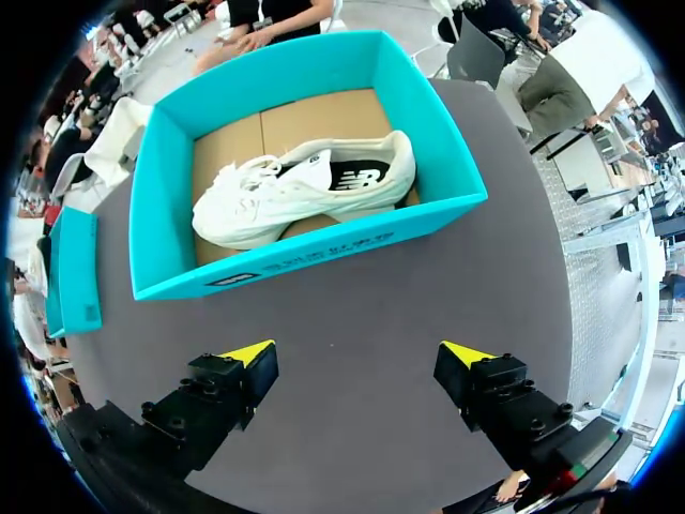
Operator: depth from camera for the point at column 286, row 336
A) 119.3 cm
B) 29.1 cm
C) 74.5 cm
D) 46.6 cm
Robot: B
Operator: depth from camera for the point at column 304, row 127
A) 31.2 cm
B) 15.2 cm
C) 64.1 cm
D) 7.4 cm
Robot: A
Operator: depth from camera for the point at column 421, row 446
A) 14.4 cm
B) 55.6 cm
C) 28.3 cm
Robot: C
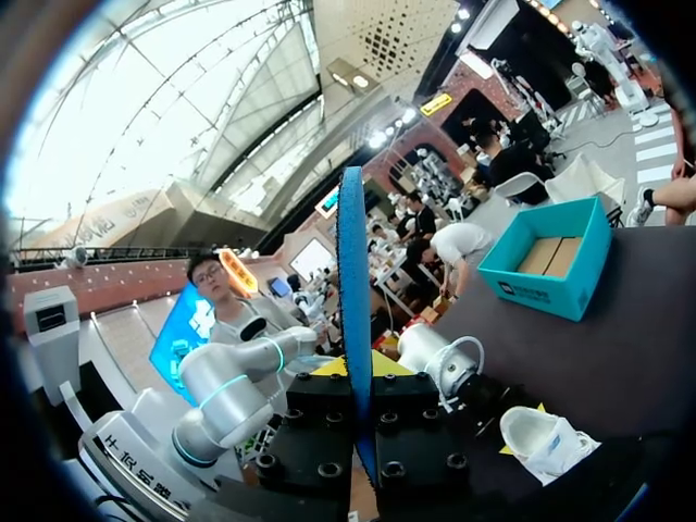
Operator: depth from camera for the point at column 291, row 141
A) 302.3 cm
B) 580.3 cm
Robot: B
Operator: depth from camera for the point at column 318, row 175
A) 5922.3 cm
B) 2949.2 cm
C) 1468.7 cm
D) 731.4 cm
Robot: D
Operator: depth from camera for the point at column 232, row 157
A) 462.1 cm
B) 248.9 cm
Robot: A
